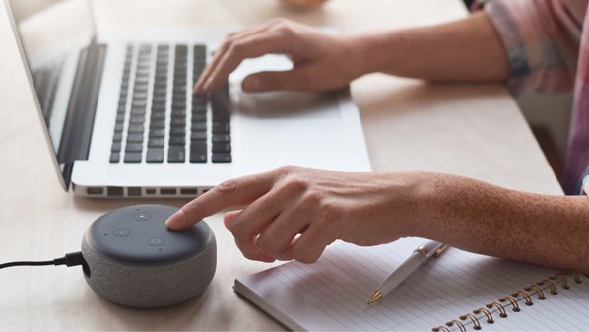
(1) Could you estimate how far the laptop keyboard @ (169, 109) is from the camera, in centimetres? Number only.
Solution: 163.0
